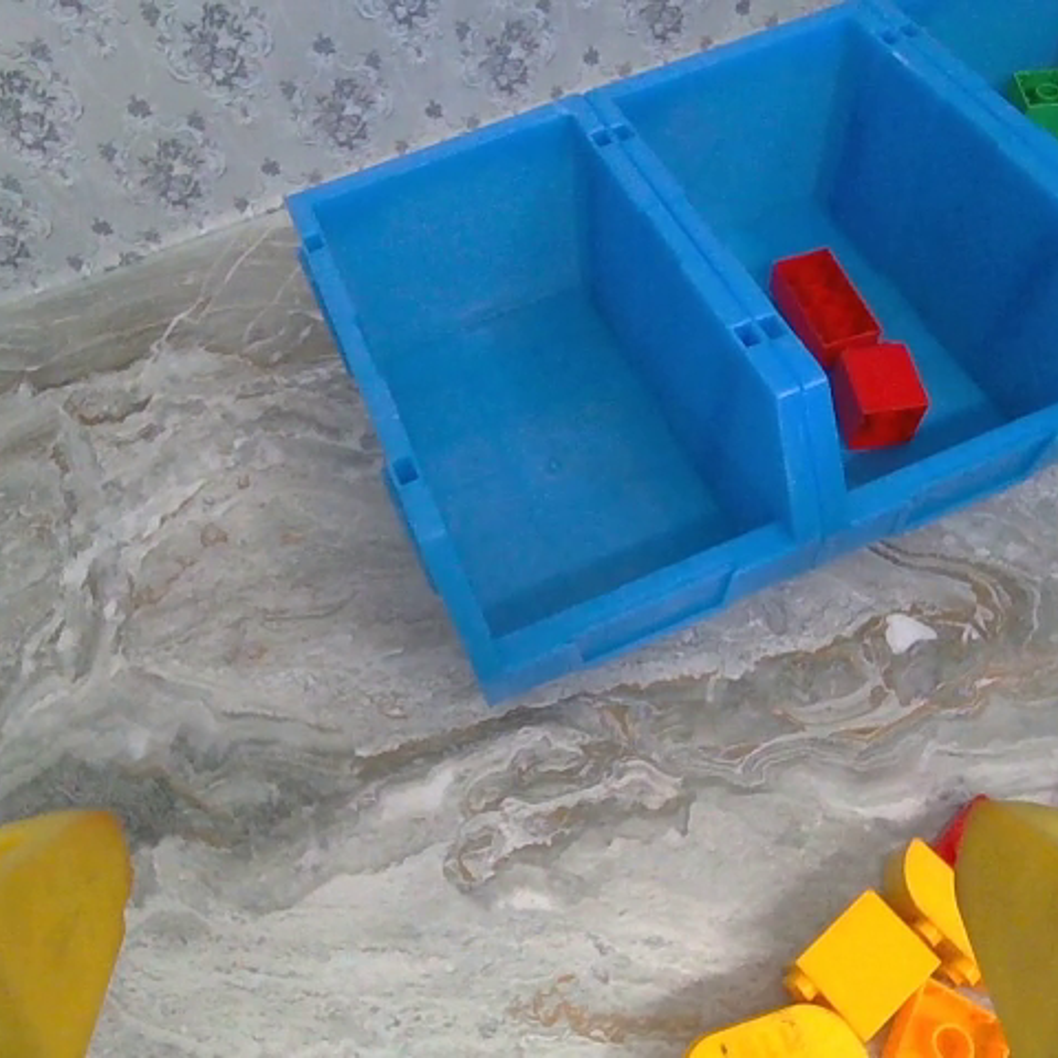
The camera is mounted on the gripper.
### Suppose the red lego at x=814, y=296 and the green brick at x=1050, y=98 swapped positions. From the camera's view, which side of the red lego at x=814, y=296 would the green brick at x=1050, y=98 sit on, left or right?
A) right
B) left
B) left

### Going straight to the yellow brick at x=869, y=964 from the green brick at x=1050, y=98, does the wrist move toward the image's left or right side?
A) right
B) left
B) left

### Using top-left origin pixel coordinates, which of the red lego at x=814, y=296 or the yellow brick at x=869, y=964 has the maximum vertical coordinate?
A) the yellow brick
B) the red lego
A) the yellow brick

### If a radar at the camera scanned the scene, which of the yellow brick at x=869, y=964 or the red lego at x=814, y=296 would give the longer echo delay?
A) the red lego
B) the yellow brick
A) the red lego

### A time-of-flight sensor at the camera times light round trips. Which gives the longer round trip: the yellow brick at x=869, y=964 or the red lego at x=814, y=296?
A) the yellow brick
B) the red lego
B) the red lego

